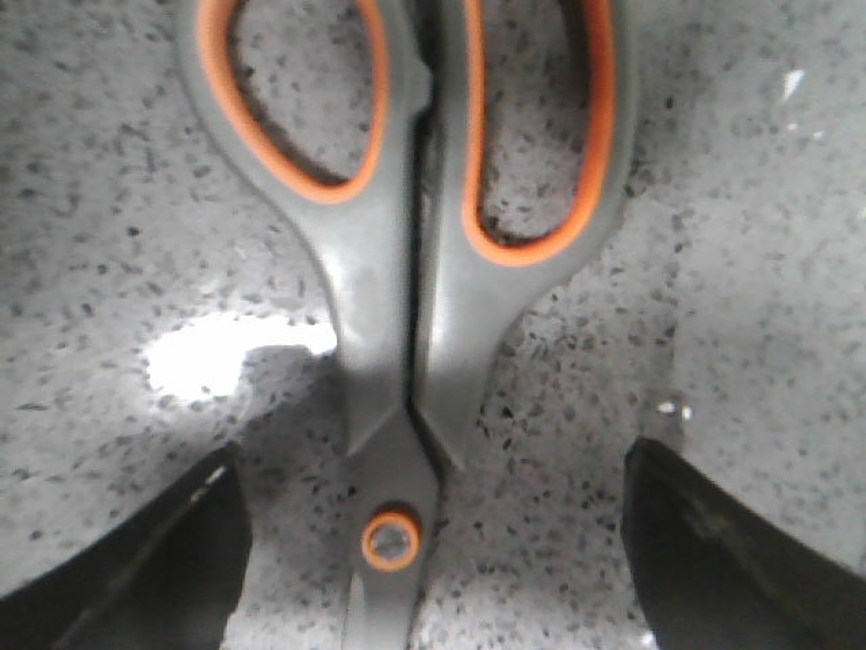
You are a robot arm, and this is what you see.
<question>Lateral shift needed to align the end effector with the scissors at pixel (422,321)?</question>
<answer>It's 3 millimetres to the left.</answer>
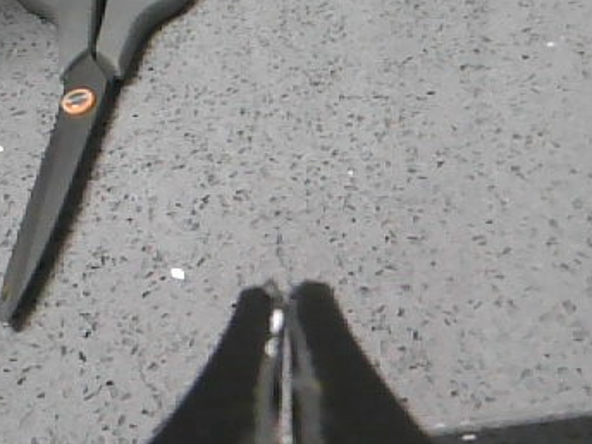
<question>Lateral shift needed to align the end effector with the scissors at pixel (104,14)?</question>
<answer>It's 65 millimetres to the left.</answer>
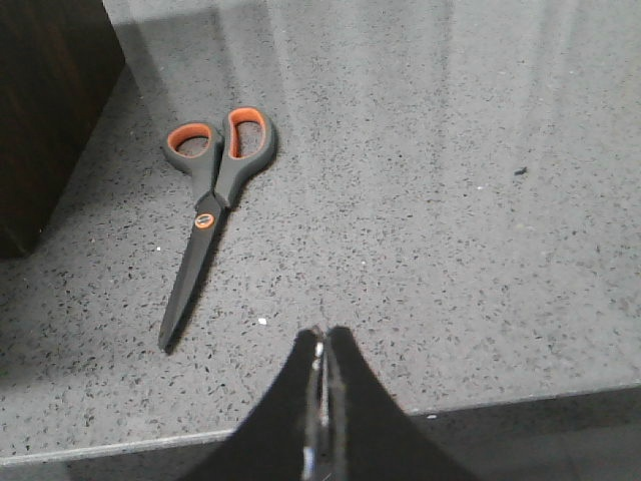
<question>Lateral shift needed to align the end effector with the scissors at pixel (221,167)?</question>
<answer>It's 63 millimetres to the left.</answer>
